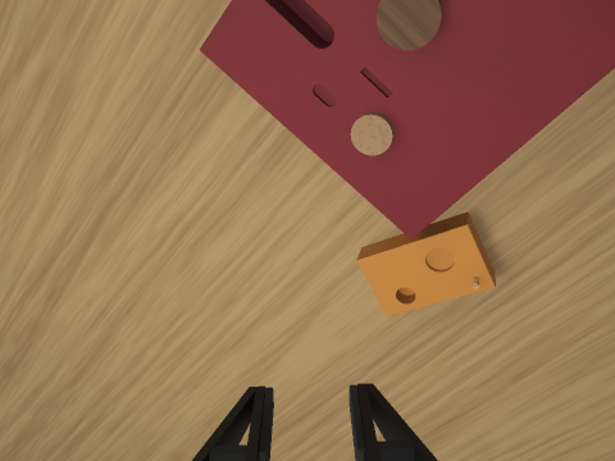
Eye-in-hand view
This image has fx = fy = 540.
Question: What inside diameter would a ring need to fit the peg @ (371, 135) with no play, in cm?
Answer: ~2.4 cm.

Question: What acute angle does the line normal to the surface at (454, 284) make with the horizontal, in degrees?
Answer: ~90°.

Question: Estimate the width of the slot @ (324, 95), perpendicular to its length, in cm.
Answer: ~0.8 cm.

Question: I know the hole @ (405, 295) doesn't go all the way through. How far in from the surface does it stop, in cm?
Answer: ~1.1 cm.

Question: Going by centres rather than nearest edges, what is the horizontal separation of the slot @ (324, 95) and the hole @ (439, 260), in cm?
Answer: ~13.1 cm.

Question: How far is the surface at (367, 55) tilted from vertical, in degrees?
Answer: ~90°.

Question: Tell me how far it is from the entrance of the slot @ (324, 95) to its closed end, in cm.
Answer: ~0.3 cm.

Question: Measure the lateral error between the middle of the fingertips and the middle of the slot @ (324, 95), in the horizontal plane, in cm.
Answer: ~5.6 cm.

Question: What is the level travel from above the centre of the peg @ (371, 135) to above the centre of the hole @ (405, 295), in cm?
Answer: ~12.2 cm.

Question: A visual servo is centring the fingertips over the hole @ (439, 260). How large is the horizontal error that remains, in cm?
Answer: ~11.3 cm.

